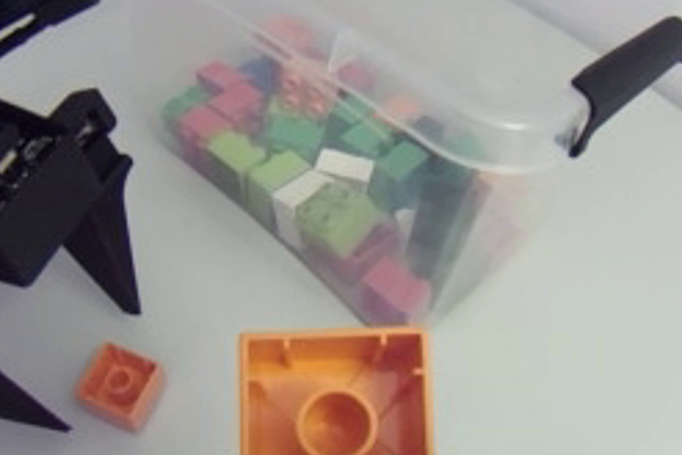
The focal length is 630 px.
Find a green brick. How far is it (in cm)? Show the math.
Location: (338, 216)
Edge pixels: (314, 197), (361, 243)
Apparent span = √((361 − 314)² + (243 − 197)²) = 66 px
True span ≈ 3.2 cm
Depth = focal length × true span / apparent span = 630 × 3.2 / 66 = 30.5 cm
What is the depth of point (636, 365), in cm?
34.3
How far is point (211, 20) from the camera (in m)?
0.251
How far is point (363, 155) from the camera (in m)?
0.238
